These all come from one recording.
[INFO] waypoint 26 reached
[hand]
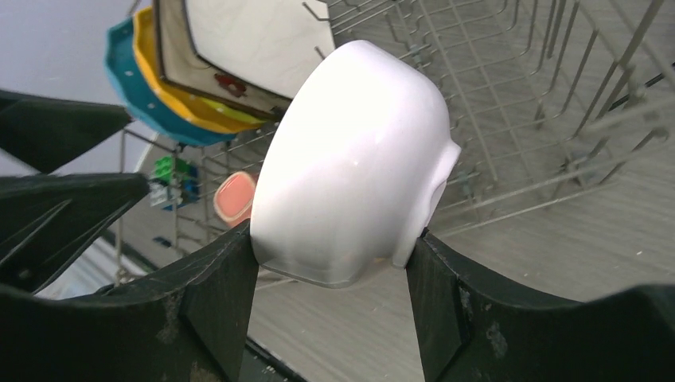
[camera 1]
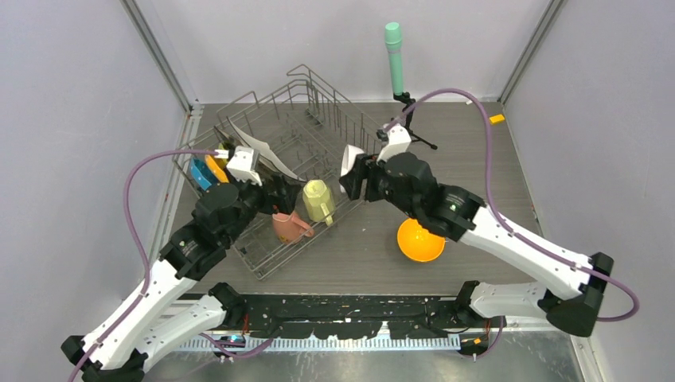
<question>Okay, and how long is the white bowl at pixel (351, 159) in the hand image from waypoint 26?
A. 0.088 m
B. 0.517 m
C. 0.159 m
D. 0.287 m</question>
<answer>A. 0.088 m</answer>
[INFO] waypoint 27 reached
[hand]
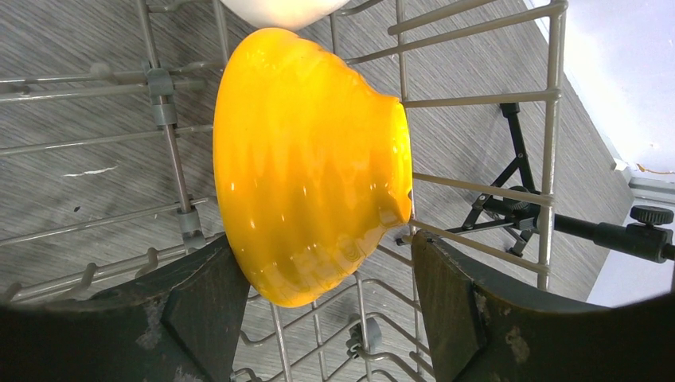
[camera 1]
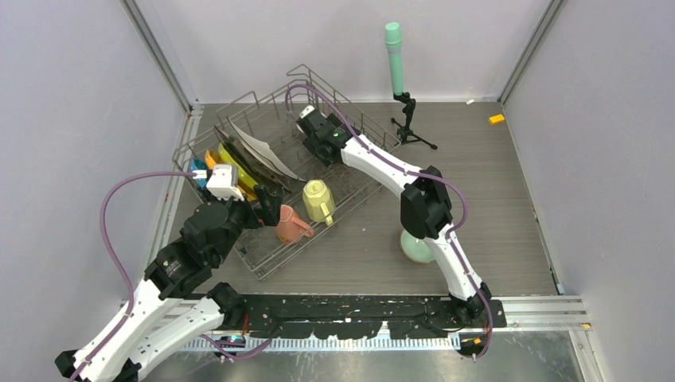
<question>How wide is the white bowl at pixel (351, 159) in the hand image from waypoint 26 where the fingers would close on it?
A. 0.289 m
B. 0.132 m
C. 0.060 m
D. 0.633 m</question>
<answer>C. 0.060 m</answer>
